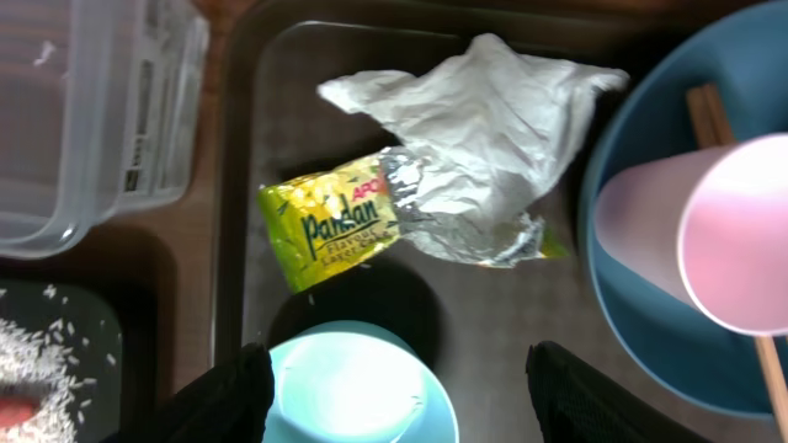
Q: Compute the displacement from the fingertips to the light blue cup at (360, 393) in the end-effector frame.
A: left: 0.021 m, down: 0.121 m and forward: 0.095 m
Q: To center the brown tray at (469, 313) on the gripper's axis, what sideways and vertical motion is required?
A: right: 0.044 m and down: 0.083 m
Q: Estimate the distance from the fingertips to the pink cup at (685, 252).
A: around 0.123 m
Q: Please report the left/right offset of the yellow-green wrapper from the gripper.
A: left: 0.036 m
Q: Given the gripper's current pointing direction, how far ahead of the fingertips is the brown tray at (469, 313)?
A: around 0.121 m
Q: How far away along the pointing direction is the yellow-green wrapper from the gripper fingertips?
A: around 0.126 m
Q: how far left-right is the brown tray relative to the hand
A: right: 0.044 m
